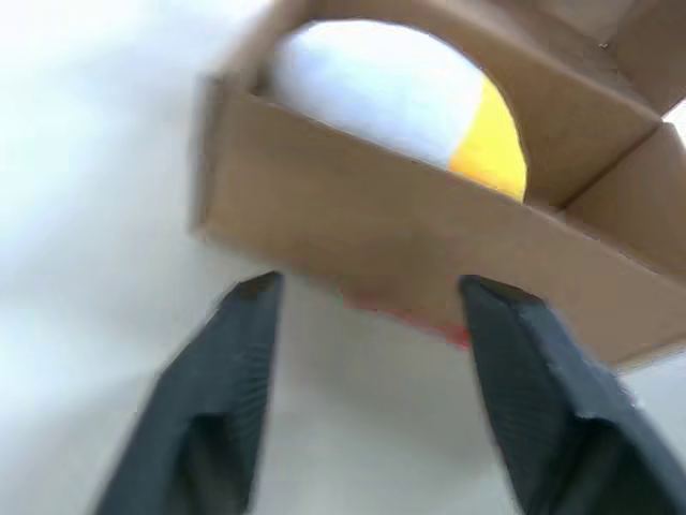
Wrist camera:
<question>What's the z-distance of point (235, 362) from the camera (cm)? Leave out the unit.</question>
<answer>6.5</answer>
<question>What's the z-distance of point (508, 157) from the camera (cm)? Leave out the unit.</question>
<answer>13.4</answer>
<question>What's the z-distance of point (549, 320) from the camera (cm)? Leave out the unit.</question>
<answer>7.1</answer>
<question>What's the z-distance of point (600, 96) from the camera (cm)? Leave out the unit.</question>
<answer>17.9</answer>
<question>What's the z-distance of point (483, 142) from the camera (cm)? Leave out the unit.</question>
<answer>12.7</answer>
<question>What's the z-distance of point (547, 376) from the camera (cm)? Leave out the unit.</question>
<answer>6.2</answer>
